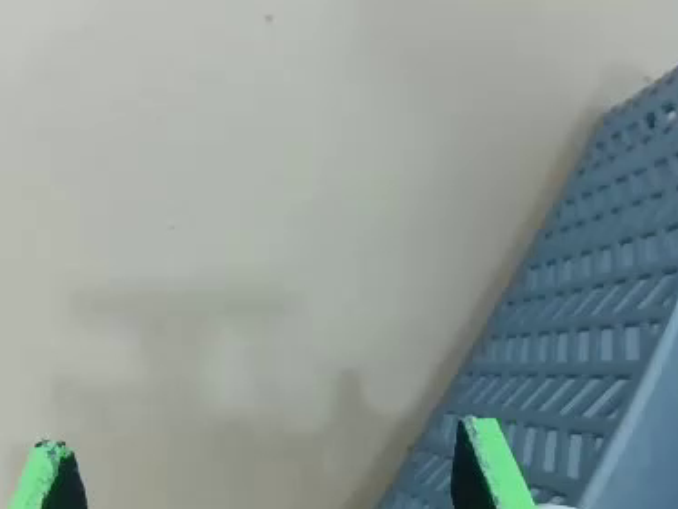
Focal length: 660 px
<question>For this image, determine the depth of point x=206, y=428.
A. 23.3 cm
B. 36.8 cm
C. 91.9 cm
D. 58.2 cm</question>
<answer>A. 23.3 cm</answer>
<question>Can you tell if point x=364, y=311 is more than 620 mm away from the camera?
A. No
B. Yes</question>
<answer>A. No</answer>
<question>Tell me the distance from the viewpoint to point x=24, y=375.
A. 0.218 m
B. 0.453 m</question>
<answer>A. 0.218 m</answer>
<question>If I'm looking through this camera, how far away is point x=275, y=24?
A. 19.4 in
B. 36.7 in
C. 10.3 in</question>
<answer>C. 10.3 in</answer>
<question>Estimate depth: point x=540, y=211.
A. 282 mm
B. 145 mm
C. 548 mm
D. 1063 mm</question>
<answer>A. 282 mm</answer>
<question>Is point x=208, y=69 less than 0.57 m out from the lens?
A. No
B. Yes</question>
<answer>B. Yes</answer>
